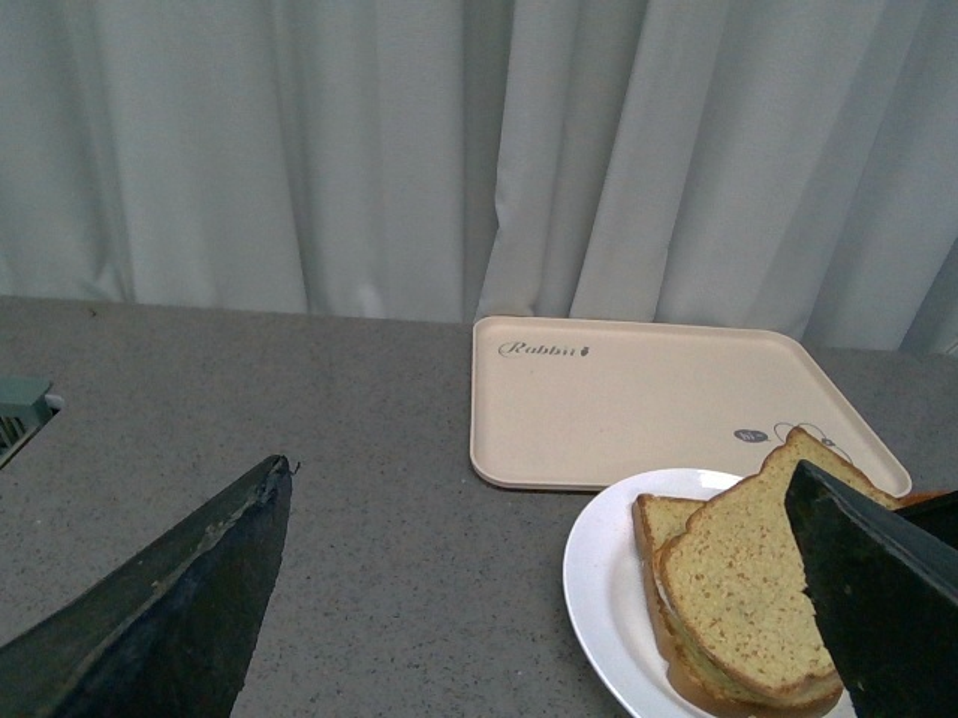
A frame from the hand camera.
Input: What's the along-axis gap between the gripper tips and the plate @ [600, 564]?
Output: 20.0cm.
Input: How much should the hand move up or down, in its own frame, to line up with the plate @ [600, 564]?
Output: Move 24.1cm down.
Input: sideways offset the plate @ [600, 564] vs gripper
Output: My estimate is 7.3cm to the right.
